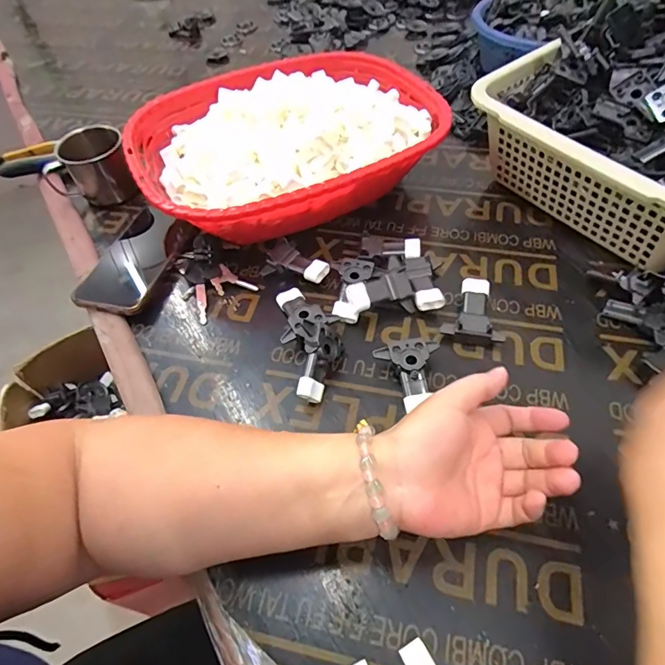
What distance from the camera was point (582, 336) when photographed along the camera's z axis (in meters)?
0.43

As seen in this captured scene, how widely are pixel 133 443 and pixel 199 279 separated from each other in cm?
20.5

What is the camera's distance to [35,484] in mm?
300

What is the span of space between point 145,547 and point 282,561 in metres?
0.10

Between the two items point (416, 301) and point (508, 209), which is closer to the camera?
point (416, 301)

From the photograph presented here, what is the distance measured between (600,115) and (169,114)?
1.577 ft

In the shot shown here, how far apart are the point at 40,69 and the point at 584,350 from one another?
3.190 ft

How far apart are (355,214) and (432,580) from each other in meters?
0.39

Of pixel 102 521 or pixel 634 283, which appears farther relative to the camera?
pixel 634 283

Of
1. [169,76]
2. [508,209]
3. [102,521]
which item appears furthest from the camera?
[169,76]

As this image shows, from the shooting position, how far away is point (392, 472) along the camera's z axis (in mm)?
272

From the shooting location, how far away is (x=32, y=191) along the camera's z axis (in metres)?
1.73

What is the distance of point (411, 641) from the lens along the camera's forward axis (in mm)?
292

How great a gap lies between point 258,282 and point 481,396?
276mm

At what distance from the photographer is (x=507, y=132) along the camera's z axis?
1.625 ft

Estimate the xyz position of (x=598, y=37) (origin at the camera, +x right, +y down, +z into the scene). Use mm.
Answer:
(276, -306, 473)

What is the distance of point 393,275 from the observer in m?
0.45

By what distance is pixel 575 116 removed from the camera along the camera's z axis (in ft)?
1.53

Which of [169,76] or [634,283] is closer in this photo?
[634,283]

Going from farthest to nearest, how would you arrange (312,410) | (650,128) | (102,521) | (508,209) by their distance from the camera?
(508,209)
(650,128)
(312,410)
(102,521)

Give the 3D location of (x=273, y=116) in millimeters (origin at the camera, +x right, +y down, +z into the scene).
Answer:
(-65, -239, 503)

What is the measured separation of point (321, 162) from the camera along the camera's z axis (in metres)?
0.49

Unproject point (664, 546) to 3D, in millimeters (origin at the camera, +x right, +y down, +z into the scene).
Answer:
(160, 103, 220)
